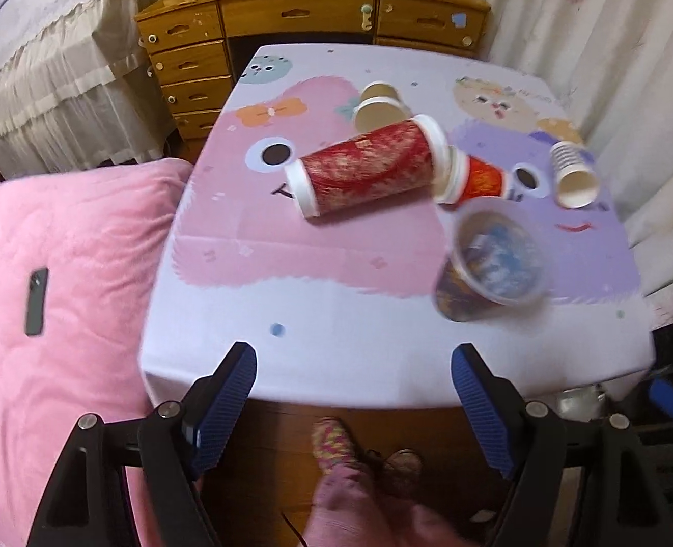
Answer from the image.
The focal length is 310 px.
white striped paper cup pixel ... (x=575, y=174)
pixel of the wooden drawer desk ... (x=313, y=19)
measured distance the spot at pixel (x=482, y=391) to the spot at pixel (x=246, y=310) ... 26.9 cm.
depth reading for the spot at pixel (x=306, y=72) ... 50.2 cm.
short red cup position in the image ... (x=481, y=176)
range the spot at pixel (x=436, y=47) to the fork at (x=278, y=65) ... Not in frame.
